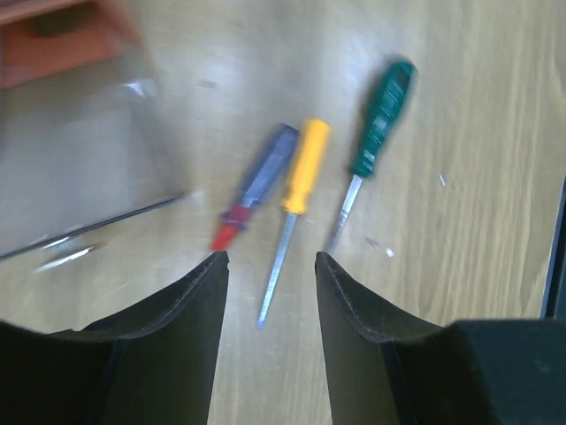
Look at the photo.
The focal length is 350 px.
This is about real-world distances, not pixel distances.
* **the spot at pixel (447, 252) to the spot at pixel (358, 81) dist:** 156 millimetres
* **d(the spot at pixel (294, 137), the spot at pixel (53, 95)):** 167 millimetres
* **point-to-point distance the spot at pixel (32, 274)–the spot at pixel (217, 227):** 137 millimetres
* **camera-to-spot at pixel (294, 137) distance:** 246 millimetres
* **depth at the spot at pixel (447, 252):** 285 millimetres
* **the spot at pixel (32, 274) depth value:** 247 millimetres
* **the spot at pixel (358, 81) distance to camera:** 258 millimetres
